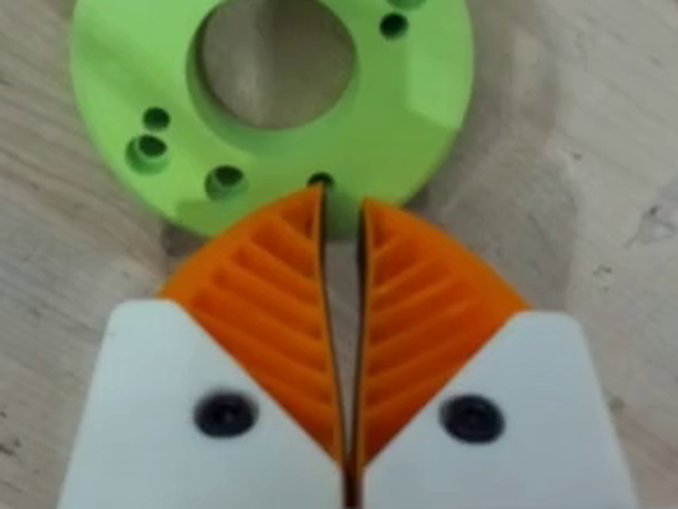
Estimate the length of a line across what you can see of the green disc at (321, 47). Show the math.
Real size: about 8.6 cm
Edge pixels: (72, 47), (470, 47)
Size in pixels = 470 - 72 = 398 px
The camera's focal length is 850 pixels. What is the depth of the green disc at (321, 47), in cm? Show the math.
Distance = focal length * real size / size in pixels = 850 * 8.6 / 398 = 18.4 cm
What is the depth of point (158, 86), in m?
0.19
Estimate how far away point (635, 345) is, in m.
0.24
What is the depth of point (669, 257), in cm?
22.9
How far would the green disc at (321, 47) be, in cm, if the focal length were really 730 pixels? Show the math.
Distance = focal length * real size / size in pixels = 730 * 8.6 / 398 = 15.8 cm
